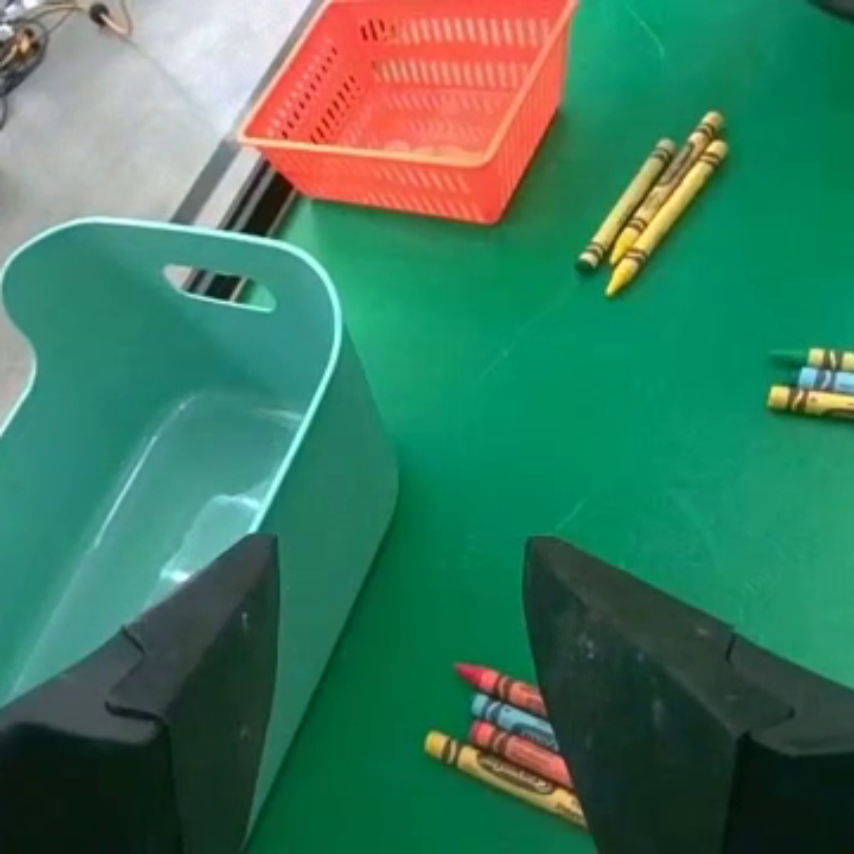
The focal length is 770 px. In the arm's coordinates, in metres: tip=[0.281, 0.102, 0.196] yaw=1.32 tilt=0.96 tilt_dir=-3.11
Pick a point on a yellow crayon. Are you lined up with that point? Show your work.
Yellow crayon: pixel (831, 404)
Spot straight below the gripper: (580, 770)
Error right in the image ≈ 0.112 m
Error up in the image ≈ 0.119 m
Image right, in the arm's axes = (cos(yaw), sin(yaw)) = (cos(1.32), sin(1.32)) = (0.248, 0.969)
Image up, in the arm's axes = (-sin(yaw), cos(yaw)) = (-0.969, 0.248)
Move = error right × image right + error up × image up = 0.112 × (0.248, 0.969) + 0.119 × (-0.969, 0.248) = (-0.088, 0.138) m
Goal = tip + move = (0.281, 0.102) + (-0.088, 0.138) = (0.193, 0.240) m
Length of the move = √((-0.088)² + 0.138²) = 0.164 m
Lined up (within 0.02 m)? 0.164 ≥ 0.02, so no
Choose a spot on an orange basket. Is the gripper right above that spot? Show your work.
Orange basket: pixel (404, 110)
Spot straight below the gripper: (580, 770)
Error right in the image ≈ -0.040 m
Error up in the image ≈ 0.361 m
Image right, in the arm's axes = (cos(yaw), sin(yaw)) = (cos(1.32), sin(1.32)) = (0.248, 0.969)
Image up, in the arm's axes = (-sin(yaw), cos(yaw)) = (-0.969, 0.248)
Move = error right × image right + error up × image up = -0.040 × (0.248, 0.969) + 0.361 × (-0.969, 0.248) = (-0.360, 0.051) m
Goal = tip + move = (0.281, 0.102) + (-0.360, 0.051) = (-0.079, 0.153) m
Length of the move = √((-0.360)² + 0.051²) = 0.364 m
Lined up (within 0.02 m)? 0.364 ≥ 0.02, so no
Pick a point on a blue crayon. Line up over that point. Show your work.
Blue crayon: pixel (525, 724)
Spot straight below the gripper: (580, 770)
Error right in the image ≈ -0.015 m
Error up in the image ≈ 0.016 m
Image right, in the arm's axes = (cos(yaw), sin(yaw)) = (cos(1.32), sin(1.32)) = (0.248, 0.969)
Image up, in the arm's axes = (-sin(yaw), cos(yaw)) = (-0.969, 0.248)
Move = error right × image right + error up × image up = -0.015 × (0.248, 0.969) + 0.016 × (-0.969, 0.248) = (-0.019, -0.011) m
Goal = tip + move = (0.281, 0.102) + (-0.019, -0.011) = (0.262, 0.091) m
Length of the move = √((-0.019)² + (-0.011)²) = 0.022 m
Lined up before the move (within 0.02 m)? 0.022 ≥ 0.02, so no
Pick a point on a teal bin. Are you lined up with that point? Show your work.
Teal bin: pixel (193, 437)
Spot straight below the gripper: (580, 770)
Error right in the image ≈ -0.167 m
Error up in the image ≈ 0.168 m
Image right, in the arm's axes = (cos(yaw), sin(yaw)) = (cos(1.32), sin(1.32)) = (0.248, 0.969)
Image up, in the arm's axes = (-sin(yaw), cos(yaw)) = (-0.969, 0.248)
Move = error right × image right + error up × image up = -0.167 × (0.248, 0.969) + 0.168 × (-0.969, 0.248) = (-0.204, -0.120) m
Goal = tip + move = (0.281, 0.102) + (-0.204, -0.120) = (0.077, -0.018) m
Length of the move = √((-0.204)² + (-0.120)²) = 0.237 m
Lined up (within 0.02 m)? 0.237 ≥ 0.02, so no
